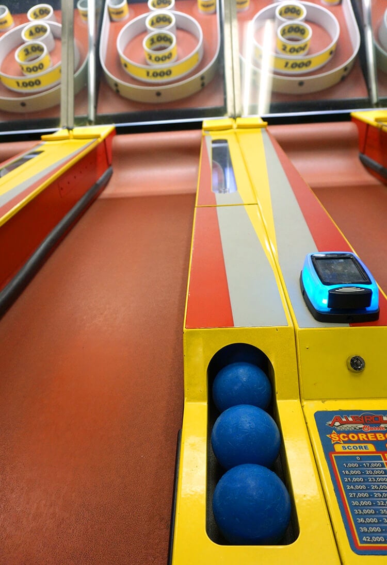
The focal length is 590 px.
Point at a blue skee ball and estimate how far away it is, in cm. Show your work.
Position in the image: (251, 505)
Opposite edges: (234, 467), (269, 544)
Span in pixels = √((269 - 234)² + (544 - 467)²) = 85 px
Physical span ≈ 7.9 cm
Depth = focal length × physical span / span in pixels = 590 × 7.9 / 85 = 54.8 cm
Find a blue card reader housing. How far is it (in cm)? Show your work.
Position in the image: (339, 287)
Opposite edges: (304, 263), (379, 316)
Span in pixels = √((379 - 304)² + (316 - 263)²) = 92 px
Physical span ≈ 10.5 cm
Depth = focal length × physical span / span in pixels = 590 × 10.5 / 92 = 67.3 cm
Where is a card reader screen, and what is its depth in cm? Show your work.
Position in the image: (339, 270)
Opposite edges: (313, 264), (368, 277)
Span in pixels = √((368 - 313)² + (277 - 264)²) = 57 px
Physical span ≈ 6.6 cm
Depth = focal length × physical span / span in pixels = 590 × 6.6 / 57 = 68.3 cm
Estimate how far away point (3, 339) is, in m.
0.952
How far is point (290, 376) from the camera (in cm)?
66.5
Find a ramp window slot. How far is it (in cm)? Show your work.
Position in the image: (222, 168)
Opposite edges: (219, 139), (225, 194)
Span in pixels = √((225 - 219)² + (194 - 139)²) = 55 px
Physical span ≈ 11.6 cm
Depth = focal length × physical span / span in pixels = 590 × 11.6 / 55 = 124.4 cm
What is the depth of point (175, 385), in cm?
82.9
